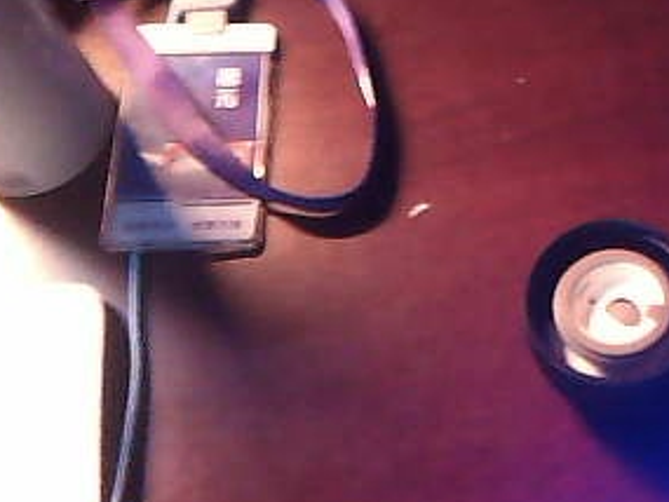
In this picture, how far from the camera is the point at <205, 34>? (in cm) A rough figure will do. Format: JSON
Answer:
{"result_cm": 47}
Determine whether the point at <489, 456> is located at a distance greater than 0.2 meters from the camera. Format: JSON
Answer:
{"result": true}
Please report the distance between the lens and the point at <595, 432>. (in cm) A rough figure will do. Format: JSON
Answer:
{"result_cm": 37}
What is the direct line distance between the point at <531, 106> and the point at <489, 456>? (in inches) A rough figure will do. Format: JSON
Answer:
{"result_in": 6}
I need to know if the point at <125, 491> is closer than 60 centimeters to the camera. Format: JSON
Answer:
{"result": true}
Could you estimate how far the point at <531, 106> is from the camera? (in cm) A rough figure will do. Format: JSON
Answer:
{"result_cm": 43}
